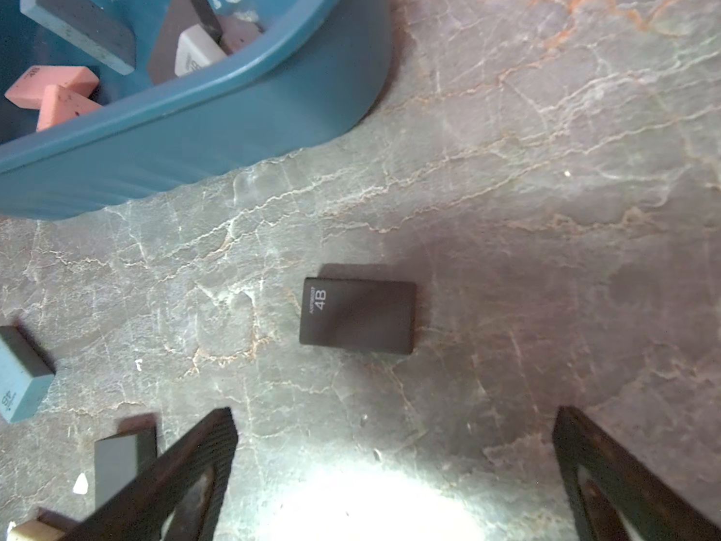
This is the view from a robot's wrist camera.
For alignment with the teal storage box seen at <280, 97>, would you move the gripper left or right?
Left, that's it.

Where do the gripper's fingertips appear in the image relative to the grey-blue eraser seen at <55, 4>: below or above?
The gripper's fingertips appear below the grey-blue eraser seen at <55, 4> in the image.

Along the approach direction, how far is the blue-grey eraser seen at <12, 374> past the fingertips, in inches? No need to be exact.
I'd say 2 inches.

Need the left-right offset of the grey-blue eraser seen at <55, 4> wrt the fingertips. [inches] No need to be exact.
6 inches left, more or less.

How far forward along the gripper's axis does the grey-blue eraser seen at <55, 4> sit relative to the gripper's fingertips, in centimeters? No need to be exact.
Something like 12 centimeters.

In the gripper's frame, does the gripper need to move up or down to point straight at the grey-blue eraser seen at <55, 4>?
It's up in the gripper's frame.

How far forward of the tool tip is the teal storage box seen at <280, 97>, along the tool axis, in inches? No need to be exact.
Around 2 inches forward.

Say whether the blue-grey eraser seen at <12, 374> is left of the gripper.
yes

